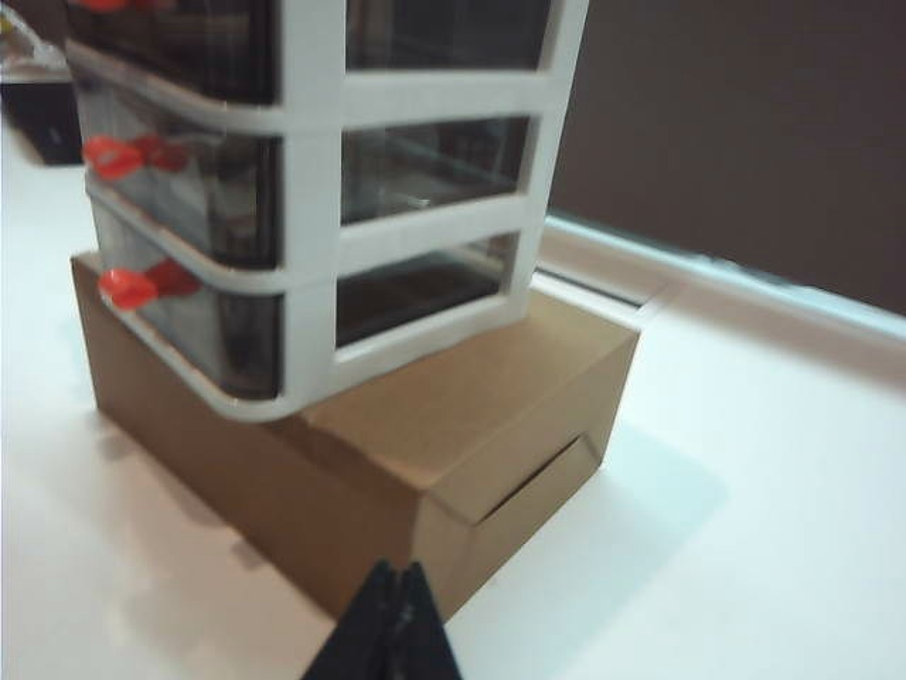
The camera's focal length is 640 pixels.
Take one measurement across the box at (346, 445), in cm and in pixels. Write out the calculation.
Actual span ≈ 25.6 cm
Edges: (122, 426), (595, 468)
Span in pixels = √((595 - 122)² + (468 - 426)²) = 475 px
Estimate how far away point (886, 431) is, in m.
0.45
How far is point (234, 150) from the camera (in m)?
0.19
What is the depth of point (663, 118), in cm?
60.4
